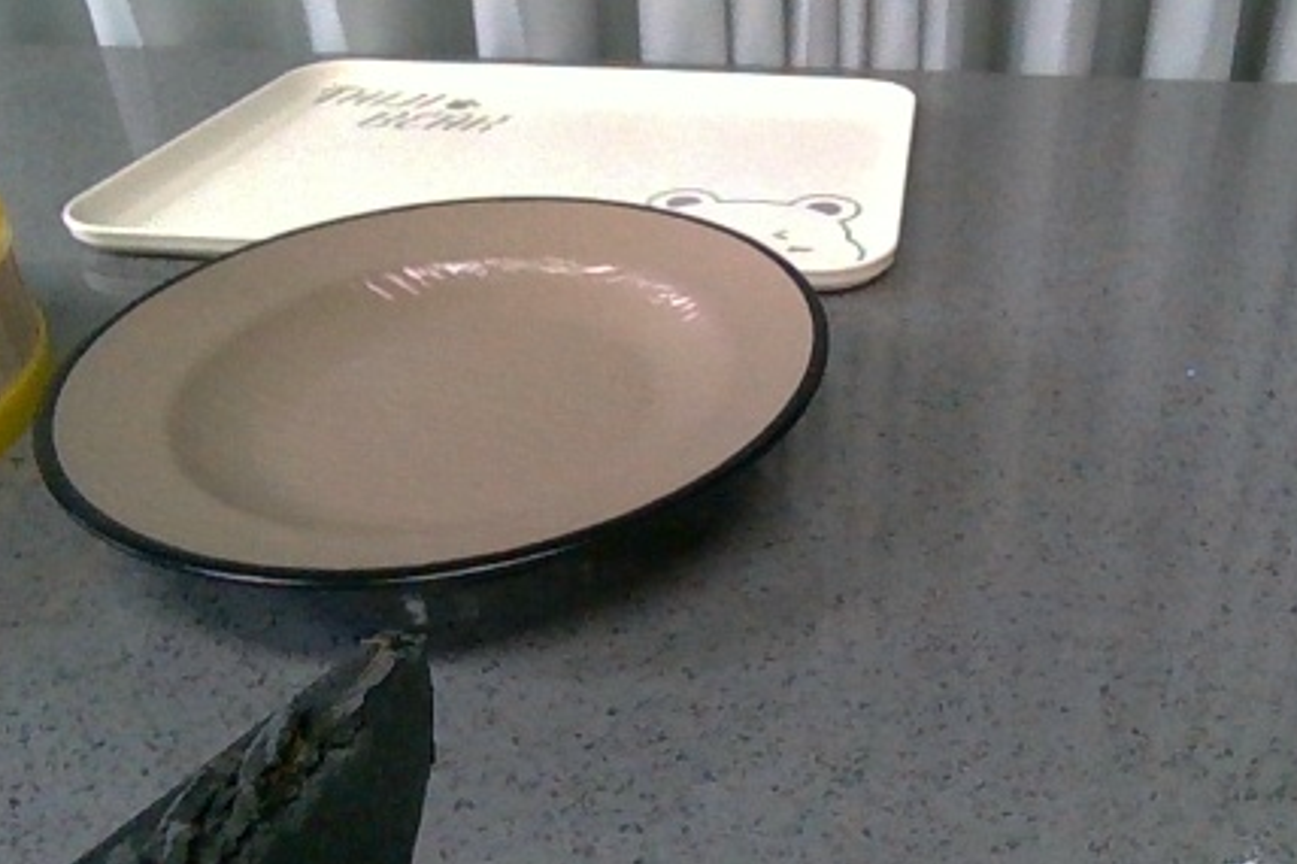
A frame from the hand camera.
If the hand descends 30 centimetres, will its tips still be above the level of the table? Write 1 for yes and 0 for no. 0
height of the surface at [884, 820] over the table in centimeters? Its height is 0.0 centimetres.
